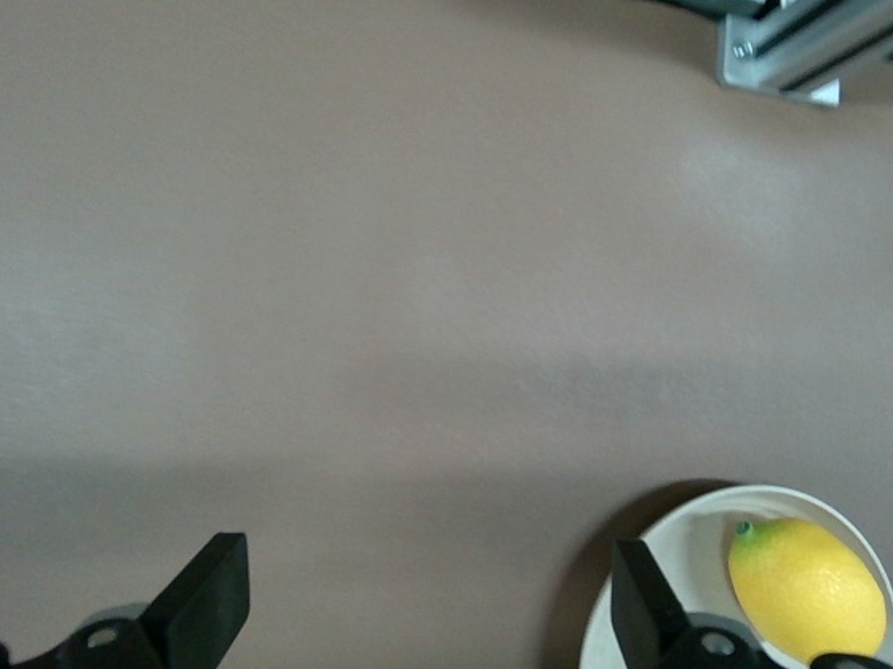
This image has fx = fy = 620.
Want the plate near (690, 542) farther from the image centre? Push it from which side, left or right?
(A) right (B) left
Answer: (B) left
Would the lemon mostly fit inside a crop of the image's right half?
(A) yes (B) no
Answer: (A) yes
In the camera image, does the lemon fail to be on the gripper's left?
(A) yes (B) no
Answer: (A) yes
